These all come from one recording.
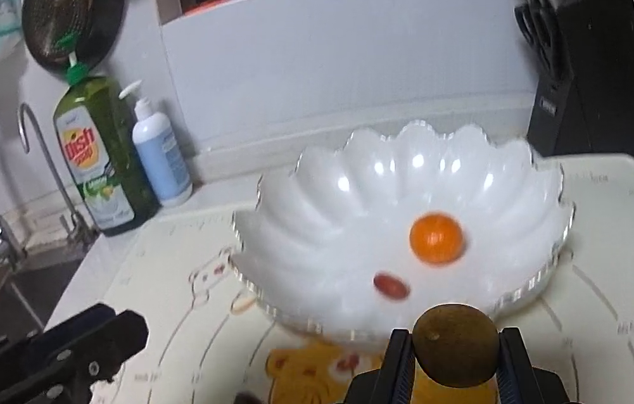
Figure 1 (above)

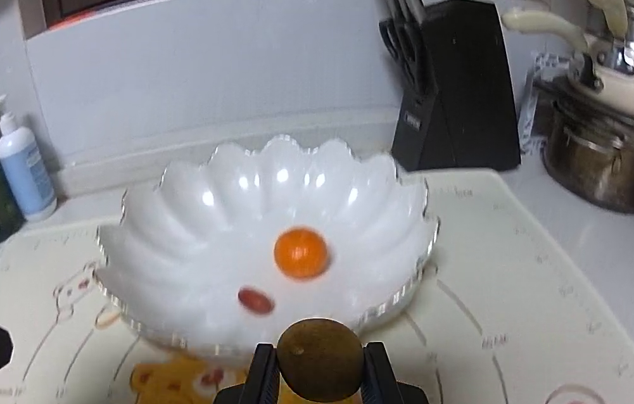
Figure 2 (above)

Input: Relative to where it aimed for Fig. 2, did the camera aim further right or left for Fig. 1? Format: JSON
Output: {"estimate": "left"}
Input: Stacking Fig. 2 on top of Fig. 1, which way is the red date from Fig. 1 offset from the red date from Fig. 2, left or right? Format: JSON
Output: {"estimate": "right"}
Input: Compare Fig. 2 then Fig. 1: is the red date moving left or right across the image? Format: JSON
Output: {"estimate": "right"}
